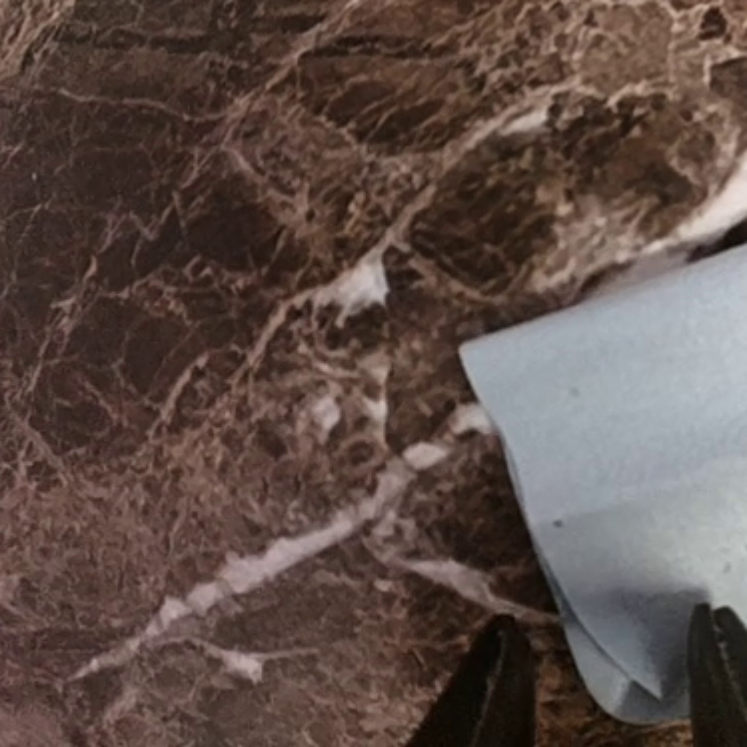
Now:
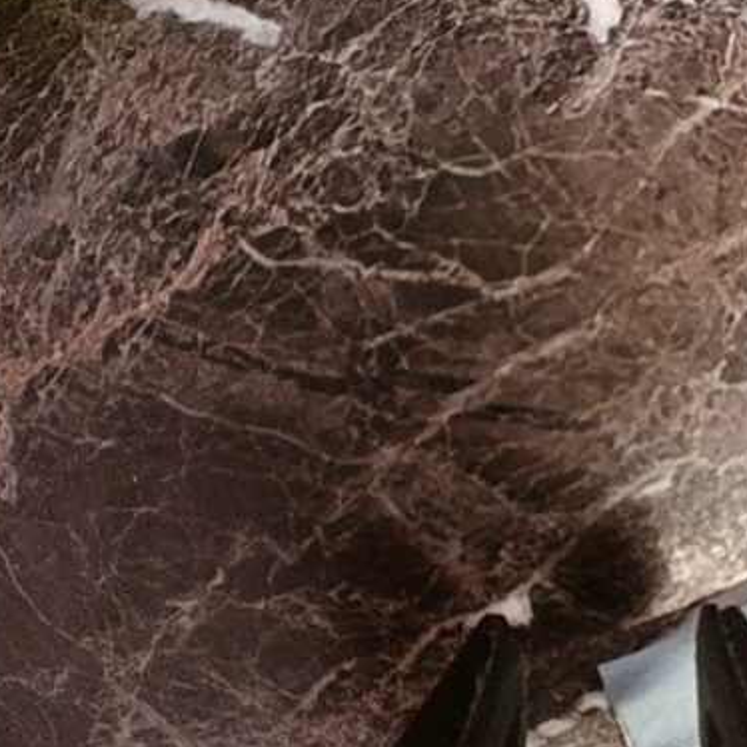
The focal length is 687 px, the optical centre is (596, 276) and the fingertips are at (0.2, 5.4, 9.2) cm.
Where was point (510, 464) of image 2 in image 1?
[359, 99]
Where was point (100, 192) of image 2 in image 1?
out of view
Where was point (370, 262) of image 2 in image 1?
out of view
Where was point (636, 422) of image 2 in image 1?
[500, 44]
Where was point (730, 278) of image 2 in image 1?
out of view
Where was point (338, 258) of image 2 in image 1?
out of view
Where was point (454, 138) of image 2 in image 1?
out of view
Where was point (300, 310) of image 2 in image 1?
out of view
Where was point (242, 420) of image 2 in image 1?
[120, 95]
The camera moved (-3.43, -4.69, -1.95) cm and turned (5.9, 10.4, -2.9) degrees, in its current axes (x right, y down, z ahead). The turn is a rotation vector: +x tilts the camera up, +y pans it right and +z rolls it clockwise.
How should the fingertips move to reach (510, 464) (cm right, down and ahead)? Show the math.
Same point in image 1: (359, 99)
Lens distortion: significant, but it mostly cancels in the depth
Corrected for the turn = (359, 99) rotated by (-5.9, -10.4, 2.9) degrees = (224, 146)
Disparity in y = 146 - 464 = -318 px
Pixels from centre = 146 - 276 = -130 px
Depth = (focal length · move down - pixels from centre · move ahead) / disparity = (687 · (-4.69) - (-130) · (-1.95)) / (-318) = (-3222.03 - 253.5) / (-318) = -3475.53 / (-318) = 10.9 cm
Right of the camera = (x - centre x) · depth / focal length = (510 - 596) · 10.9 / 687 = -1.4 cm
Down from the camera = (y - centre y) · depth / focal length = (464 - 276) · 10.9 / 687 = 3.0 cm
From the fingertips = (right, down, depth) - fingertips = (-1.4, 3.0, 10.9) - (0.2, 5.4, 9.2) = (-1.6, -2.4, 1.7) cm
Between the fingers? no
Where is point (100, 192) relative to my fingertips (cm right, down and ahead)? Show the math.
Same point in image 1: out of view, so can't triangulate
Depth by eye ≈ 9.2 cm
Right of the camera ≈ -8.2 cm
Down from the camera ≈ -1.4 cm
From the fingertips = (right, down, depth) - fingertips = (-8.2, -1.4, 9.2) - (0.2, 5.4, 9.2) = (-8.4, -6.8, 0.0) cm
Between the fingers? no
